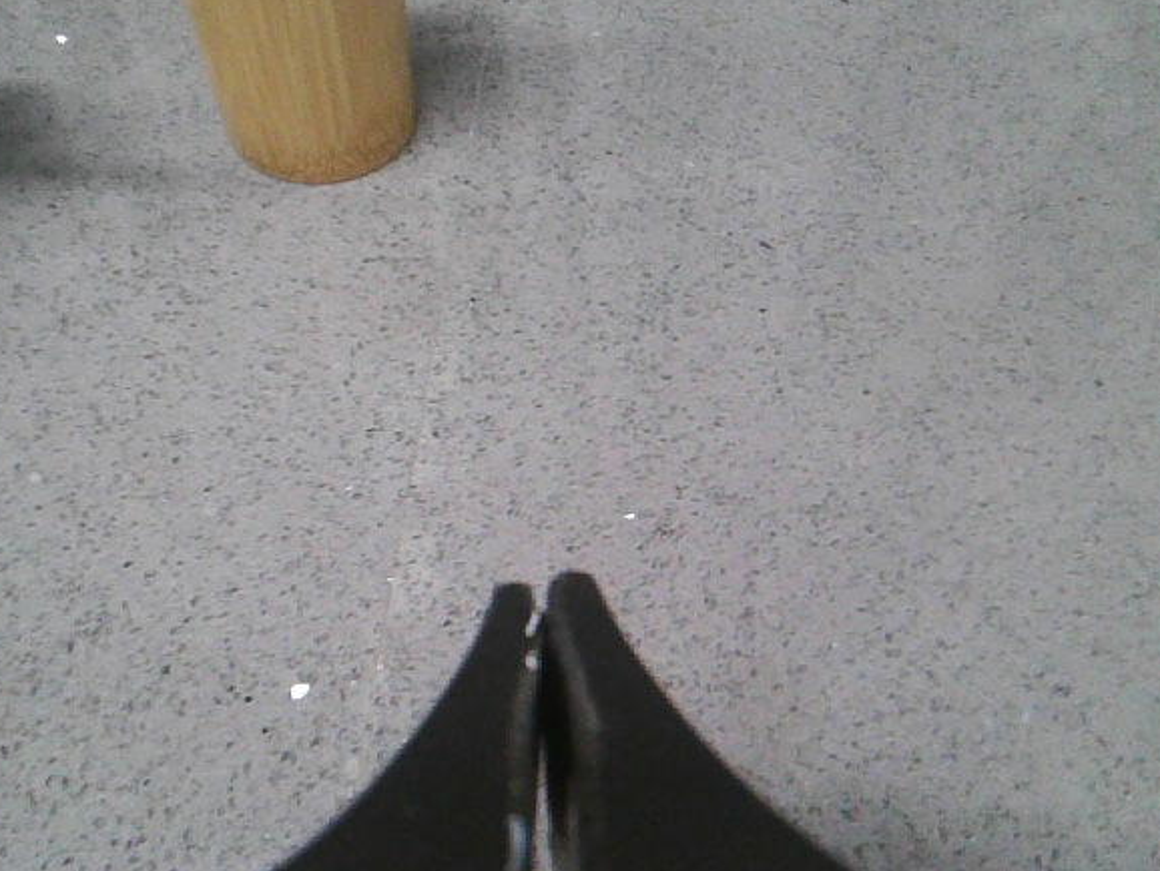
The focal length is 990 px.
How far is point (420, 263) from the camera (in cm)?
37.7
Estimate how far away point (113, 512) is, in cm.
31.3
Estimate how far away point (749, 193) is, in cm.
40.5
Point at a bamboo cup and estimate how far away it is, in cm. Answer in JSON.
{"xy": [298, 47], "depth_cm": 34.1}
